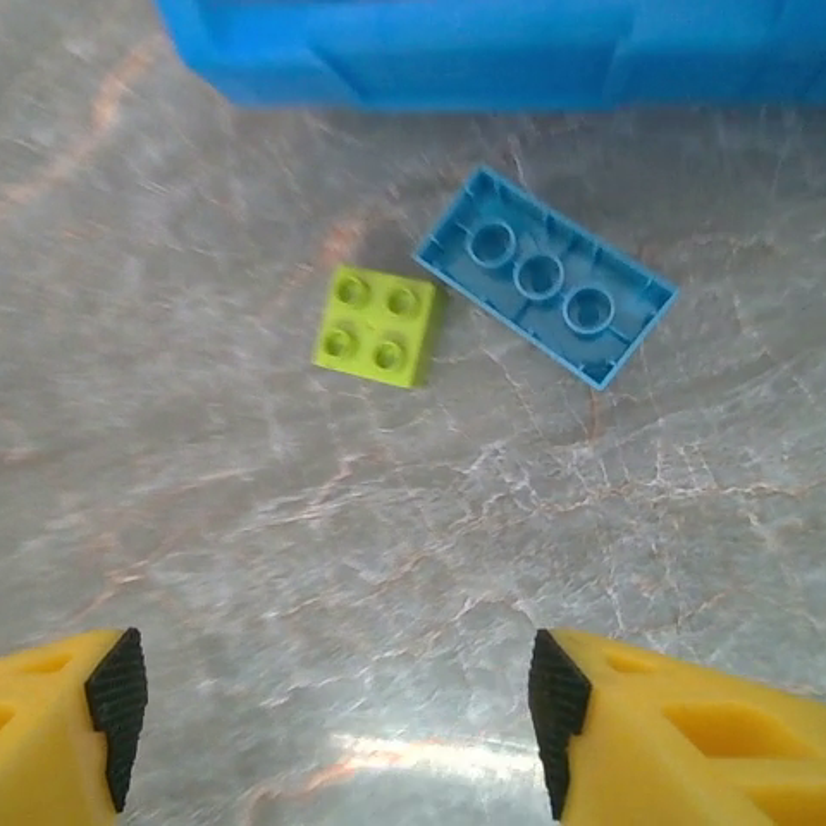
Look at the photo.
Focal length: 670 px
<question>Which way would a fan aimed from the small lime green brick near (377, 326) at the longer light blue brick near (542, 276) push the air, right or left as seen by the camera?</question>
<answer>right</answer>
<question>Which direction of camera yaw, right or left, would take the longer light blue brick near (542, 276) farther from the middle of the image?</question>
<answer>left</answer>
